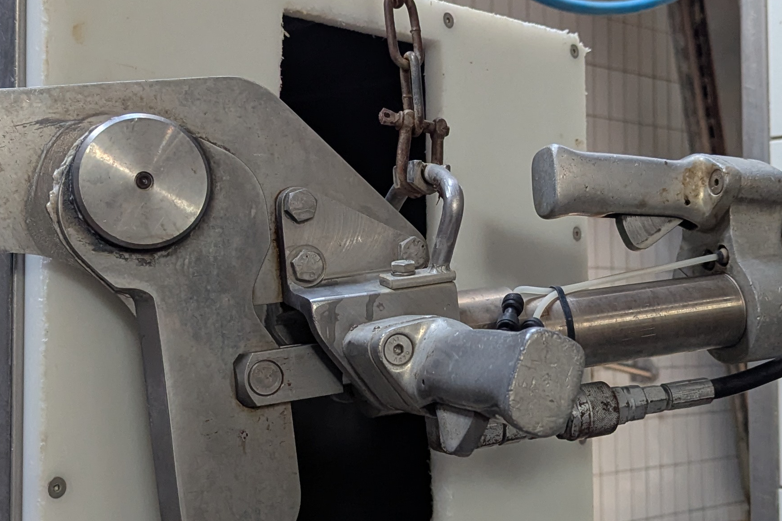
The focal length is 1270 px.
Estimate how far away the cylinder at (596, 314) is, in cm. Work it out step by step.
Endpoints: (466, 323), (746, 303)
Physical size ~ 18.6 cm
Size in pixels = sqrt((746 - 466)**2 + (323 - 303)**2) = 281 px
Depth = focal length * physical size / size in pixels = 1270 * 18.6 / 281 = 84.1 cm
